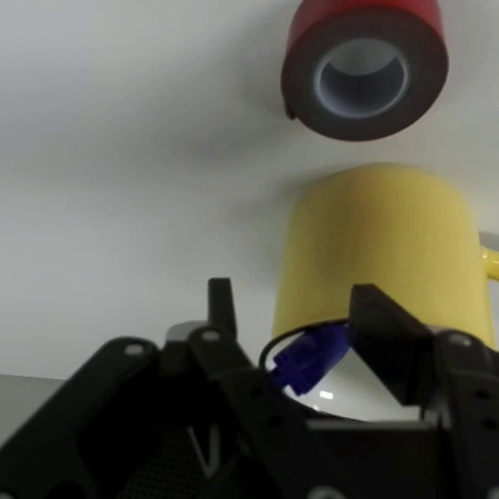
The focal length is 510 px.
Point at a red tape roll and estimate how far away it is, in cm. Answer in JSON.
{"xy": [366, 56], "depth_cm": 18.6}
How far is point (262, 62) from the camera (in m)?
0.20
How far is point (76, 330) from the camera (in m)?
0.43
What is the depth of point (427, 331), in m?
0.13
